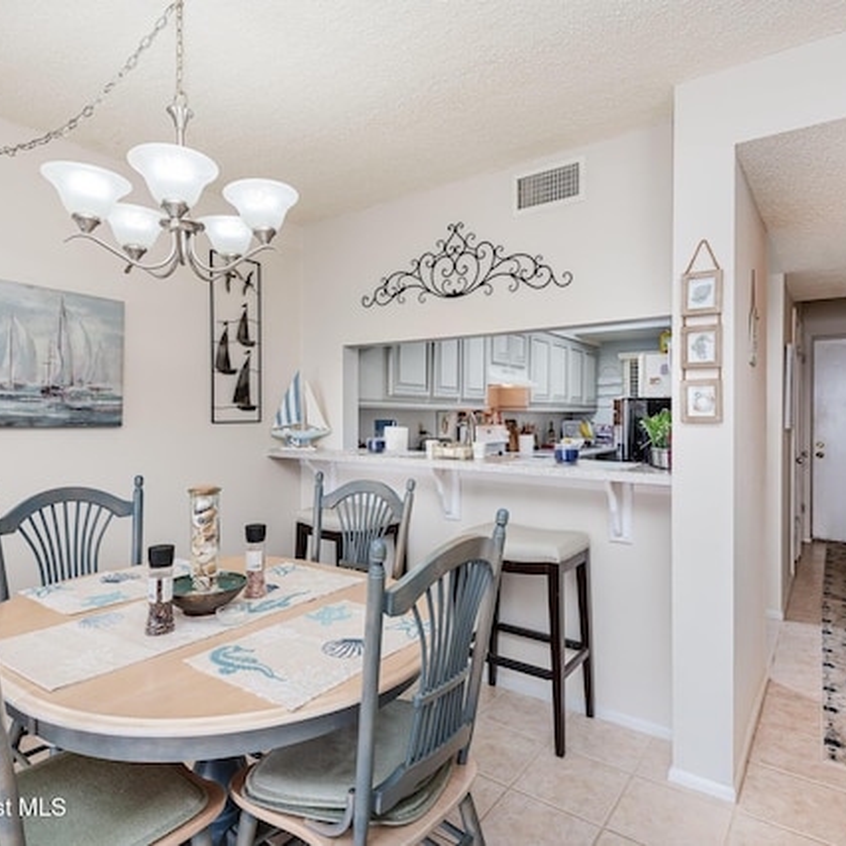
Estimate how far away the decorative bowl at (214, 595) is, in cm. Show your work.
Opposite edges: (172, 594), (245, 586)
True size ≈ 19.3 cm
Size in pixels = √((245 − 172)² + (594 − 586)²) = 73 px
Focal length ≈ 590 px
Depth = focal length × true size ÷ size in pixels = 590 × 19.3 ÷ 73 = 156.0 cm
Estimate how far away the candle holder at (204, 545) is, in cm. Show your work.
Opposite edges: (204, 485), (204, 591)
True size ≈ 29.5 cm
Size in pixels = 591 − 485 = 106 px
Depth = focal length × true size ÷ size in pixels = 590 × 29.5 ÷ 106 = 164.2 cm
